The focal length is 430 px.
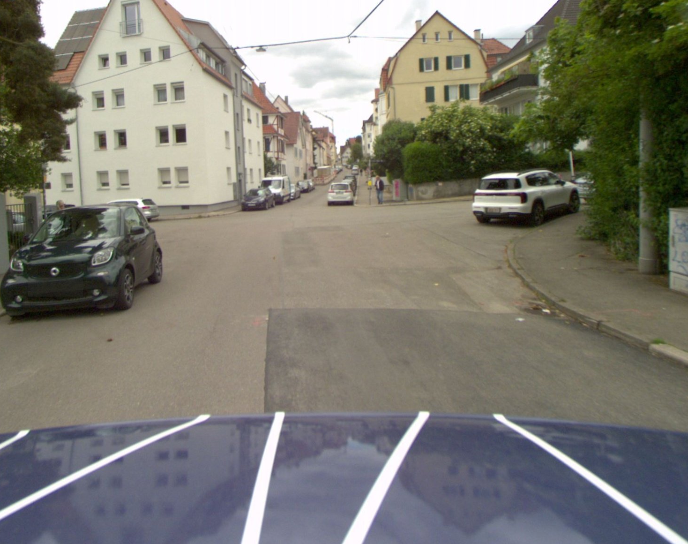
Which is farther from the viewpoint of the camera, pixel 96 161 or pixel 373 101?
pixel 373 101

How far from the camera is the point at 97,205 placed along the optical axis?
1093 inches

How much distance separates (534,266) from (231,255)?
23.4 ft

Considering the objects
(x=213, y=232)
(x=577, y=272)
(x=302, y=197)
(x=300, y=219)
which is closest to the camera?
(x=577, y=272)

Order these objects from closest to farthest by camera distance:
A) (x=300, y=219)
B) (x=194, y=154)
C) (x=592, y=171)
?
(x=592, y=171) < (x=300, y=219) < (x=194, y=154)

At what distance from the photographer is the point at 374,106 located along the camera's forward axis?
6765 cm

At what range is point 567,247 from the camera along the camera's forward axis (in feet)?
35.0

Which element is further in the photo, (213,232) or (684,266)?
(213,232)

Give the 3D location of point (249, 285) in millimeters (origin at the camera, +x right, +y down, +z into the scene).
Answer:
(-1784, 240, 7773)

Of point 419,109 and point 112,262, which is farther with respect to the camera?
point 419,109

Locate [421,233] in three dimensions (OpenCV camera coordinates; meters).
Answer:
(2.30, -1.27, 13.94)

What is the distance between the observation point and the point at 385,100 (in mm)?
49978

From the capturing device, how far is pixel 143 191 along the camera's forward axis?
89.1 feet

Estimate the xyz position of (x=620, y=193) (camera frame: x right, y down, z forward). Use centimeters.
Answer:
(461, -140, 796)

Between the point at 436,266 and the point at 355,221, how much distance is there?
8.99 meters

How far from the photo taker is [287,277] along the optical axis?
26.8 feet

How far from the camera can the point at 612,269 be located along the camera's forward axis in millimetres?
8386

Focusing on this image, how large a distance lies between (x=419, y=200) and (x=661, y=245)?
2071cm

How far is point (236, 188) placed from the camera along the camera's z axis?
3272 cm

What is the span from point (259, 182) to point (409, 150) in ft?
59.6

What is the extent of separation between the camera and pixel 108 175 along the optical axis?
1084 inches

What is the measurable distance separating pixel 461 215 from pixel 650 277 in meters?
10.9

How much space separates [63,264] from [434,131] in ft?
82.4
